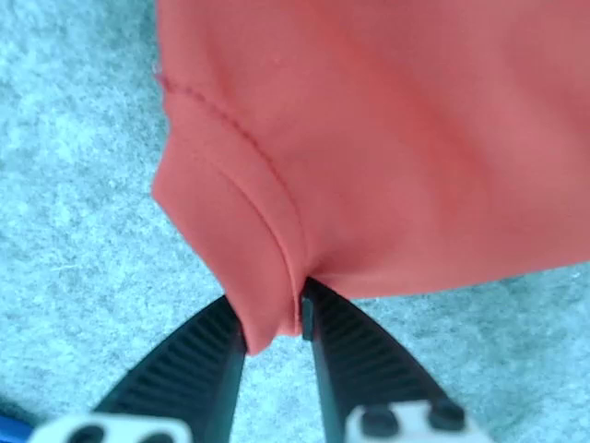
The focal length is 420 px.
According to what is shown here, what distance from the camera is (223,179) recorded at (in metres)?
0.118

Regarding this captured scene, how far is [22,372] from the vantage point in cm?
16.7

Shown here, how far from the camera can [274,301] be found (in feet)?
0.414

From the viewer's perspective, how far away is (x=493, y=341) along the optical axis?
188 mm

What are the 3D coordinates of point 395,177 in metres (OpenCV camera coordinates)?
(0.032, -0.014, 0.131)

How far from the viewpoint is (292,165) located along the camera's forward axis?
0.125m

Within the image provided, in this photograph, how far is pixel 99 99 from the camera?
0.116m

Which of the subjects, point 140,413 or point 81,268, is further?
point 81,268

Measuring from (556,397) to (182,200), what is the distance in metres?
0.217

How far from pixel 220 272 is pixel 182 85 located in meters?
0.053

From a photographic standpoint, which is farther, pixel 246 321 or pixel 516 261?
pixel 516 261

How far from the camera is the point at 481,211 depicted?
14.0 centimetres

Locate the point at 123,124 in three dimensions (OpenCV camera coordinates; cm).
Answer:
(-4.9, -2.9, 12.1)

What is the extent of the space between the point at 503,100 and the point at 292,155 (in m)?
0.064

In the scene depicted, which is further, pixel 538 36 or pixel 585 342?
pixel 585 342

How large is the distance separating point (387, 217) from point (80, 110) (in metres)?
0.097

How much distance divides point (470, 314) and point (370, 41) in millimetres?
122

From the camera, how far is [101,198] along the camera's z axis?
0.132 m

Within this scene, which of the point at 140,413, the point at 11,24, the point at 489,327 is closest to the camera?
the point at 140,413

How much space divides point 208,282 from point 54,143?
0.221 ft

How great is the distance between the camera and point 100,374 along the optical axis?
0.564 feet

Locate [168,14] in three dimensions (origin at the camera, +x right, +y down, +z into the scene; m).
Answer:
(-0.031, -0.052, 0.103)

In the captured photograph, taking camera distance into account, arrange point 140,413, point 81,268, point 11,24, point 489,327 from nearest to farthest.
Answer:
point 140,413 < point 11,24 < point 81,268 < point 489,327
